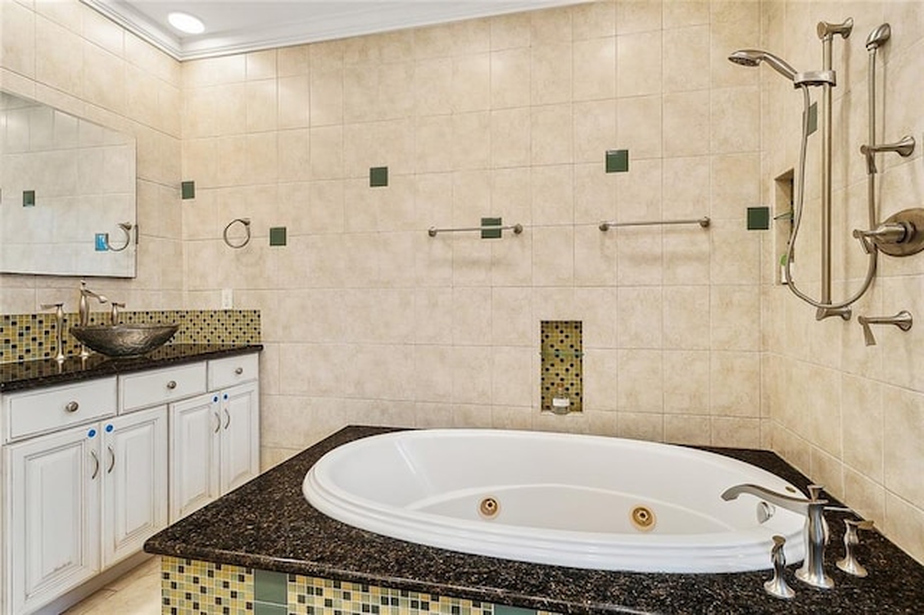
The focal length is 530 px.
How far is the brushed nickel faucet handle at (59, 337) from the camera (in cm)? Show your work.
Endpoints: (56, 302), (58, 364)
Real span: about 26.9 cm
Span in the image = sqrt((58 - 56)^2 + (364 - 302)^2) = 62 px
Distance = focal length * real span / span in the image = 530 * 26.9 / 62 = 230.0 cm
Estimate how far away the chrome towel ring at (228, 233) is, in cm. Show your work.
Endpoints: (236, 218), (236, 249)
Real span: about 17.3 cm
Span in the image = 249 - 218 = 31 px
Distance = focal length * real span / span in the image = 530 * 17.3 / 31 = 295.8 cm
